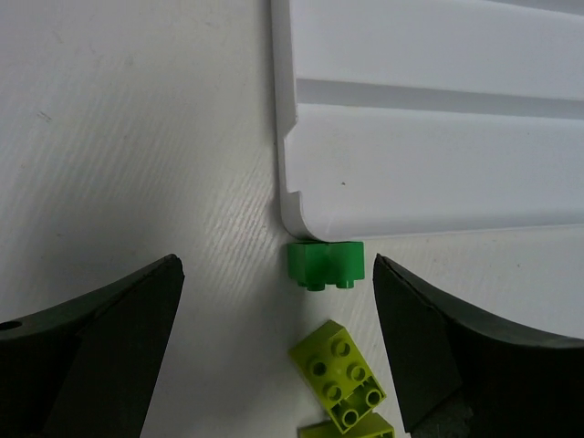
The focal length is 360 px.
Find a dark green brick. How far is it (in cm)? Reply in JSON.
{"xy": [324, 263], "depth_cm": 17.5}
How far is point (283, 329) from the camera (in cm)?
19.9
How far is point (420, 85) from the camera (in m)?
0.226
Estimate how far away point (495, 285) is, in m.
0.241
